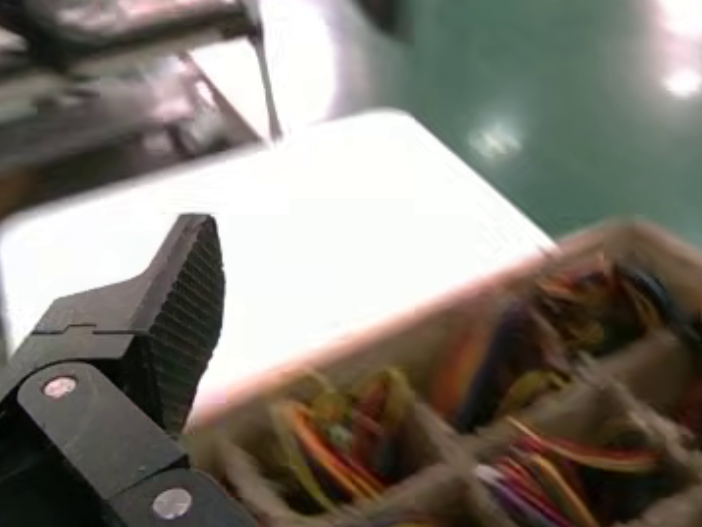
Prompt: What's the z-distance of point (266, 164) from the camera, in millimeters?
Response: About 1271 mm.

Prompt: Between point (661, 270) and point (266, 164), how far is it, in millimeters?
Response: About 827 mm.

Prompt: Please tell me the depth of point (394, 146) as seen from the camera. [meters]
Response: About 1.26 m.

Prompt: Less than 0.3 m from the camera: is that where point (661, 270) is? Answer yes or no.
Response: No.

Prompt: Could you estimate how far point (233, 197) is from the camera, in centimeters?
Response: About 121 cm.

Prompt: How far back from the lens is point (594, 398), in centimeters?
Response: About 46 cm.

